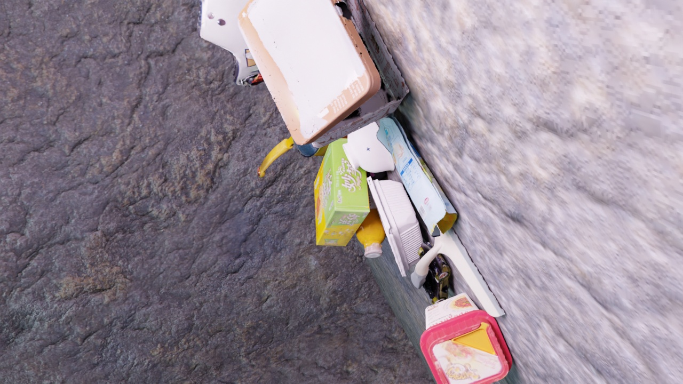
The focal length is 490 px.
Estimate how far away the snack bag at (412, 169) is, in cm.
67.1
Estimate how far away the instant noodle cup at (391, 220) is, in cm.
89.3
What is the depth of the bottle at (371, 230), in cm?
103.3
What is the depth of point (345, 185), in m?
0.973
